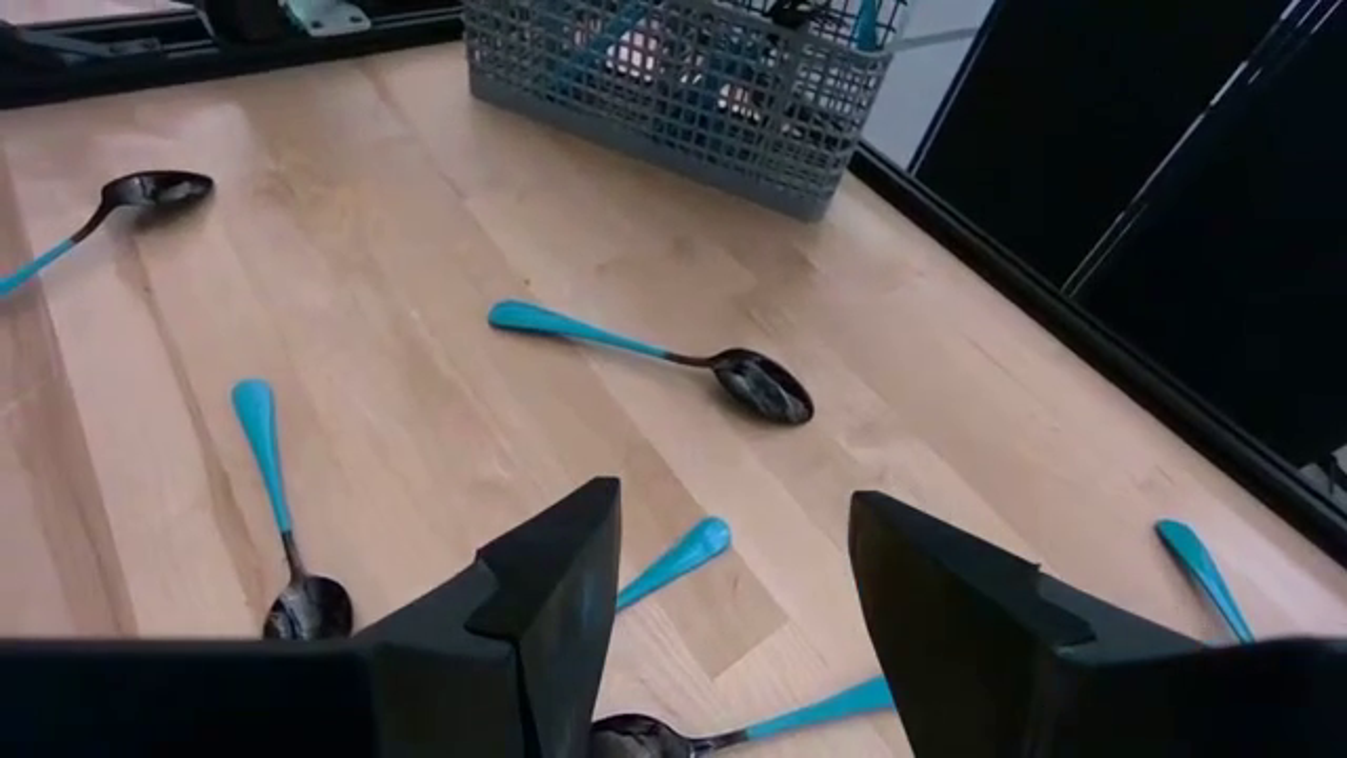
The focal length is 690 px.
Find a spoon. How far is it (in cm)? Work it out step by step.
Pixel: (760, 382)
Endpoints: (515, 301), (811, 403)
Apparent size = √((811 − 515)² + (403 − 301)²) = 313 px
Real size ≈ 18.7 cm
Depth = focal length × real size ÷ apparent size = 690 × 18.7 ÷ 313 = 41.2 cm
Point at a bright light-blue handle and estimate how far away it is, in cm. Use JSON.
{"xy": [255, 399], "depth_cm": 34.8}
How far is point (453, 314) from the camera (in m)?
0.406
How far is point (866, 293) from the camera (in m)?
0.475
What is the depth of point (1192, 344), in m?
1.310
